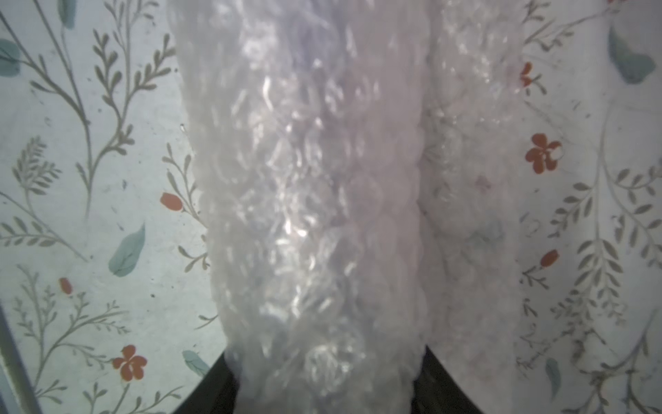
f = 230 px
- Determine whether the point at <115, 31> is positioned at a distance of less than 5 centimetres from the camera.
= no
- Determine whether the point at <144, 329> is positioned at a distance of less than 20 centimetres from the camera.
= yes
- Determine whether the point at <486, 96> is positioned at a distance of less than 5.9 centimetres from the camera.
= no
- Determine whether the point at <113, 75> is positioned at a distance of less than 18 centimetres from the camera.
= yes
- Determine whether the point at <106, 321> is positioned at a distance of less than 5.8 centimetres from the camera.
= no
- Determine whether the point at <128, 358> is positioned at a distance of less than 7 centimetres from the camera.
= no
